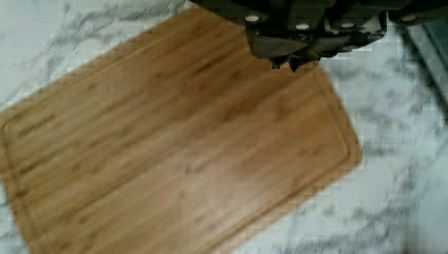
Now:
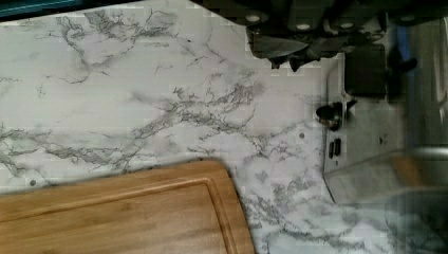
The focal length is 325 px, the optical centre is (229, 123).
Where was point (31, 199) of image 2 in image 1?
[127, 50]
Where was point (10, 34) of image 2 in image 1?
out of view
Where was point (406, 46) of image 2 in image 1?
out of view
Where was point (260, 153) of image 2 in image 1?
out of view
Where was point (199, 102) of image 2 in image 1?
out of view
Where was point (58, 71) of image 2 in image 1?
out of view
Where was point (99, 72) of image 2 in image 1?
out of view
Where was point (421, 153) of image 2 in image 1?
out of view
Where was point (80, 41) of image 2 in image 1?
out of view
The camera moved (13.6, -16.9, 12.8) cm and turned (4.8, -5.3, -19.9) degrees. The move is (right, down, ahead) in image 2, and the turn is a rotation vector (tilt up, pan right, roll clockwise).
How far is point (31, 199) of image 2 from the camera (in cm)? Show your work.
In image 1: (127, 50)
Lens distortion: small
Corrected for the turn = (127, 50) rotated by (-4.8, 5.3, 19.9) degrees = (185, 55)
Disparity in x = 185 − 31 = 154 px
Pixels from centre = 185 − 229 = -44 px
Depth = (focal length × move right − pixels from centre × move ahead) ÷ disparity = (325 × 13.6 − (-44) × 12.8) ÷ 154 = (4420 − (-563.2)) ÷ 154 = 4983.2 ÷ 154 = 32.4 cm
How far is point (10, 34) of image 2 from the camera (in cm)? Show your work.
In image 1: out of view, so can't triangulate
Depth by eye ≈ 39.2 cm
